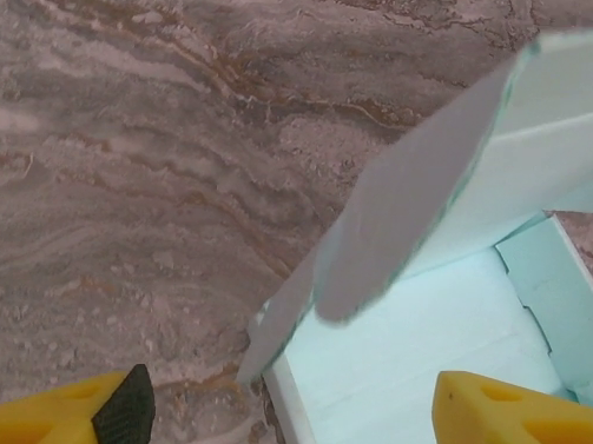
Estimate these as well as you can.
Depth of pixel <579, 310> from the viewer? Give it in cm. 22.3 cm.
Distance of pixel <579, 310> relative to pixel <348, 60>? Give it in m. 0.186 m.
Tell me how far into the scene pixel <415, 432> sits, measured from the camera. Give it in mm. 209 mm.
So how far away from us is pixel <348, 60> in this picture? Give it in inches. 11.2 in.
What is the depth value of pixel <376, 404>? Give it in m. 0.210 m.
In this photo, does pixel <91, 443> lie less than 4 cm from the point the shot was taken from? No.
